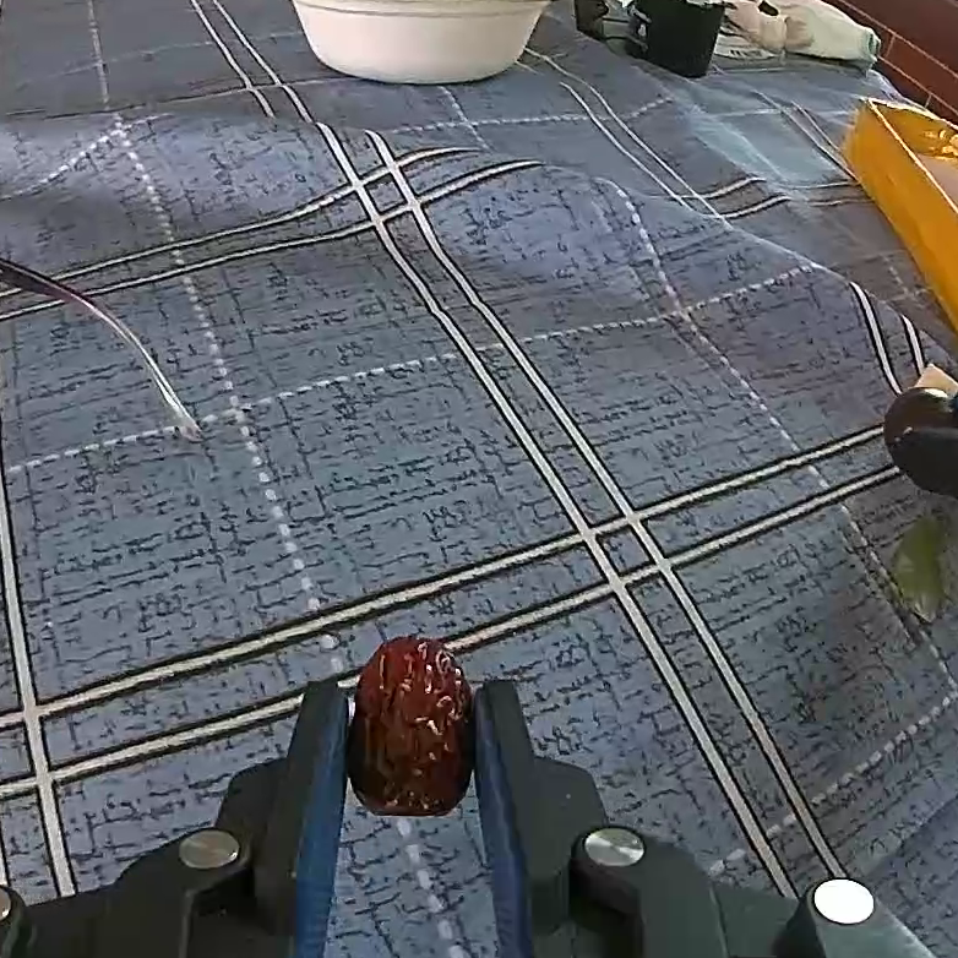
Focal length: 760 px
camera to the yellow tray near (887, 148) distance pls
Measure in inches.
12 in
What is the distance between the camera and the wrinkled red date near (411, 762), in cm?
11 cm
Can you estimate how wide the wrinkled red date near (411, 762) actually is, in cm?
2 cm
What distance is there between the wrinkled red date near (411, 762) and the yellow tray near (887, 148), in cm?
38 cm
